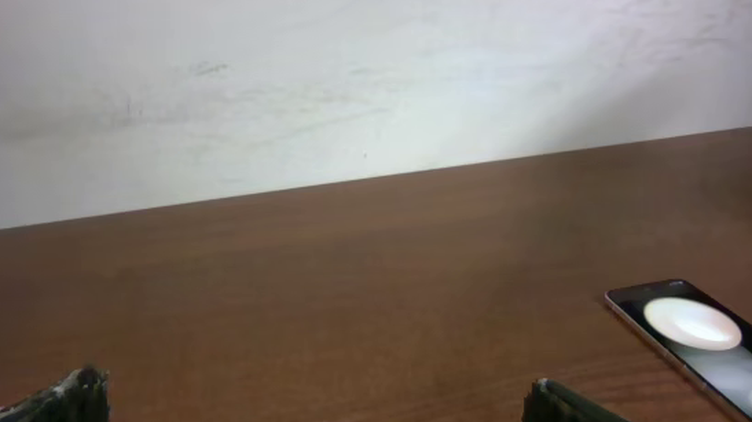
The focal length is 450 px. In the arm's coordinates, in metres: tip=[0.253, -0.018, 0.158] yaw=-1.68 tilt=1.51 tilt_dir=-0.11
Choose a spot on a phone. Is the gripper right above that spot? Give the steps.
Phone: pixel (710, 342)
Where the gripper would land: below the picture
Error right in the picture ≈ 0.259 m
Error up in the picture ≈ 0.172 m
Picture right, in the arm's axes = (cos(yaw), sin(yaw)) = (cos(-1.68), sin(-1.68)) = (-0.109, -0.994)
Picture up, in the arm's axes = (-sin(yaw), cos(yaw)) = (0.994, -0.109)
Move = error right · picture right + error up · picture up = 0.259 · (-0.109, -0.994) + 0.172 · (0.994, -0.109) = (0.143, -0.276) m
Target = tip + move = (0.253, -0.018) + (0.143, -0.276) = (0.396, -0.294) m
Length of the move = √(0.143² + (-0.276)²) = 0.311 m
Lined up (within 0.02 m)? 0.311 ≥ 0.02, so no
